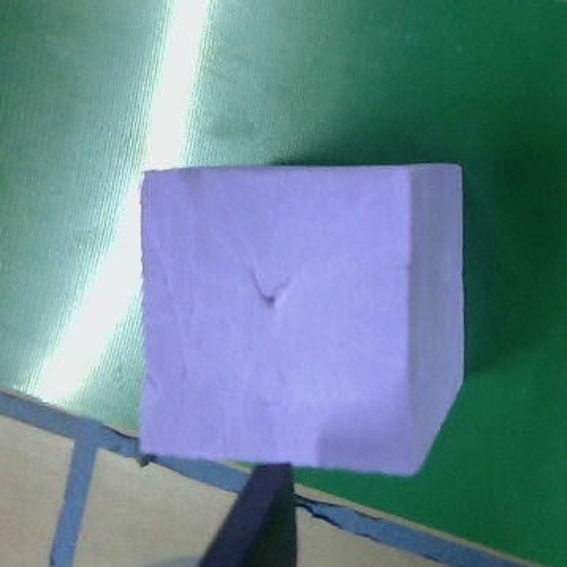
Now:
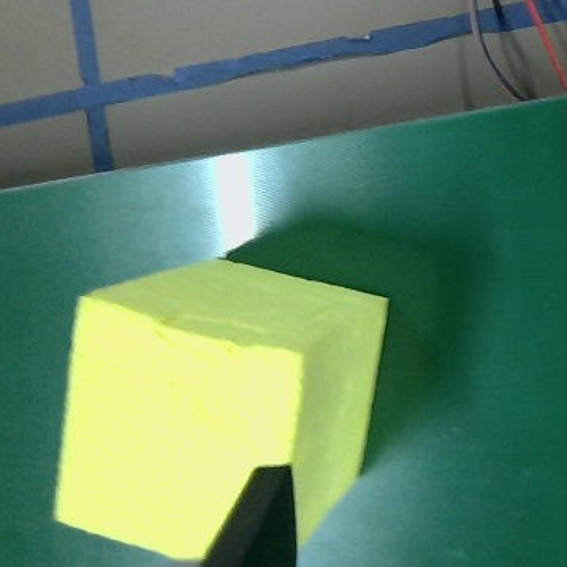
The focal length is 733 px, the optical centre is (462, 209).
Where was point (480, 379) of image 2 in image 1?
out of view
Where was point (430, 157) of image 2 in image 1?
out of view
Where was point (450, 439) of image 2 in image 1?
[527, 366]
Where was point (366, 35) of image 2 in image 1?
out of view
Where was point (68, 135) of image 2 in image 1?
out of view
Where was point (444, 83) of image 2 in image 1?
out of view
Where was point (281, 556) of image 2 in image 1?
on the gripper
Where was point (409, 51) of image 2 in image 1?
out of view
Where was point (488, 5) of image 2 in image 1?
out of view
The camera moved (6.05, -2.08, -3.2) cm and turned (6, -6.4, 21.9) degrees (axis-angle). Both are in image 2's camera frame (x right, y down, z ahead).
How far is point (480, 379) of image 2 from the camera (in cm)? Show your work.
Match in image 1: out of view, so can't triangulate
Depth by eye ~ 21.7 cm
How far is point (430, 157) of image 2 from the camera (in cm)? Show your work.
Match in image 1: out of view, so can't triangulate
Depth by eye ~ 21.6 cm
